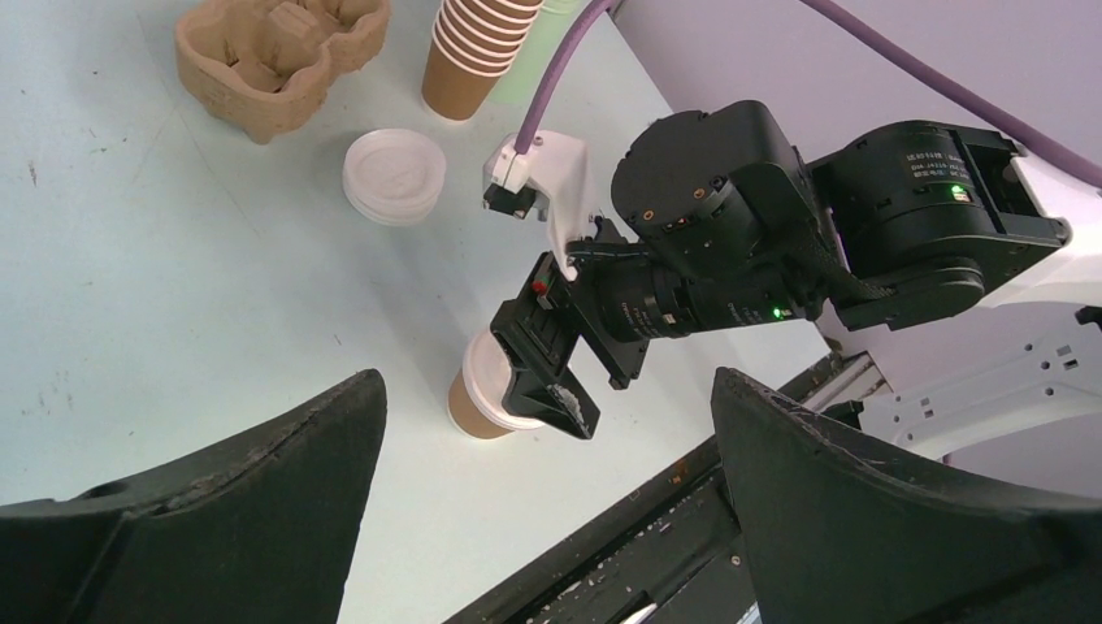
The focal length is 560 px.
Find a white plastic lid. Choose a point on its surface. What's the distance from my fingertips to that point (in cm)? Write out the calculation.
Where the fingertips would meet: pixel (548, 380), depth ≈ 14.9 cm
White plastic lid: pixel (395, 163), depth ≈ 53.8 cm
Forward = object depth - fingertip depth = 53.8 - 14.9 = 38.9 cm
Right of the fingertips ≈ -15.1 cm
Down from the fingertips ≈ -16.3 cm
Total distance = sqrt(forward^2 + right^2 + down^2) = sqrt(38.9^2 + (-15.1)^2 + (-16.3)^2) = 44.8 cm
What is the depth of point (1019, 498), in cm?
6.3
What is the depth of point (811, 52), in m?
0.768
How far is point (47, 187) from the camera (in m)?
0.417
